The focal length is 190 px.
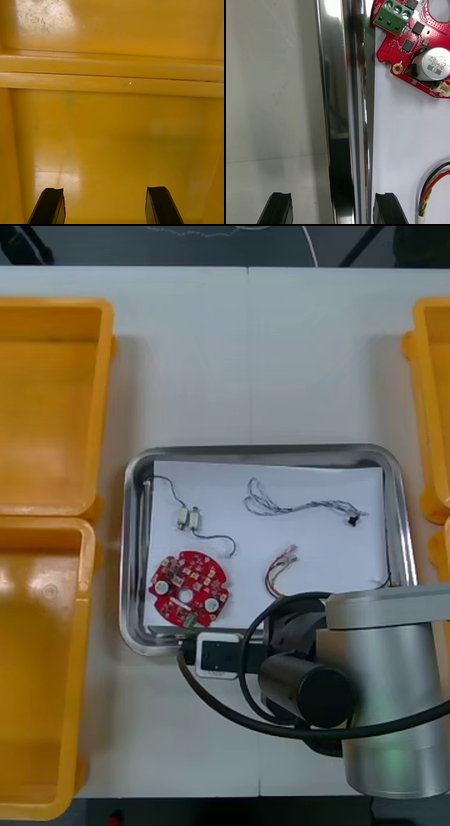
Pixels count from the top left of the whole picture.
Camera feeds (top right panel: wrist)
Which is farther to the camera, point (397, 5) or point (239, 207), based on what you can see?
point (239, 207)

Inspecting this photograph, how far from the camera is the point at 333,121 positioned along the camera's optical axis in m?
0.082

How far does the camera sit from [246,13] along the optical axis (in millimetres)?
96

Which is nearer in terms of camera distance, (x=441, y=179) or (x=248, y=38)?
(x=248, y=38)

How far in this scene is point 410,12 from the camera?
8.8cm

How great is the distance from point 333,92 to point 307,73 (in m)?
0.035

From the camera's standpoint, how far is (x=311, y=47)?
10.4cm

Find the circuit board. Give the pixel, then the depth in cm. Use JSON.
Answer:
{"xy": [417, 30], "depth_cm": 10.1}

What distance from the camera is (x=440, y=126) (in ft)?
0.403

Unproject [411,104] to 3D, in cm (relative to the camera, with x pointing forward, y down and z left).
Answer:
(11.7, -0.5, -4.6)

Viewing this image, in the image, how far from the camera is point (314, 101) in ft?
0.364

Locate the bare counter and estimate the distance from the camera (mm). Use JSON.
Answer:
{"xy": [272, 77], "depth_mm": 105}

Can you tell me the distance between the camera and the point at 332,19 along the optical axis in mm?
72

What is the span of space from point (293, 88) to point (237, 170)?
0.064 meters

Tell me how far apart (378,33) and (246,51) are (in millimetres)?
75

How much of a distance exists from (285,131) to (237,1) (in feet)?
0.249

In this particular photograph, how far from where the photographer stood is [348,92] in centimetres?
8.1

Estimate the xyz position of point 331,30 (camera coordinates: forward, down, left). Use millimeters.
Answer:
(73, -33, 3)

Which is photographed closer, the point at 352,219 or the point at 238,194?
the point at 352,219
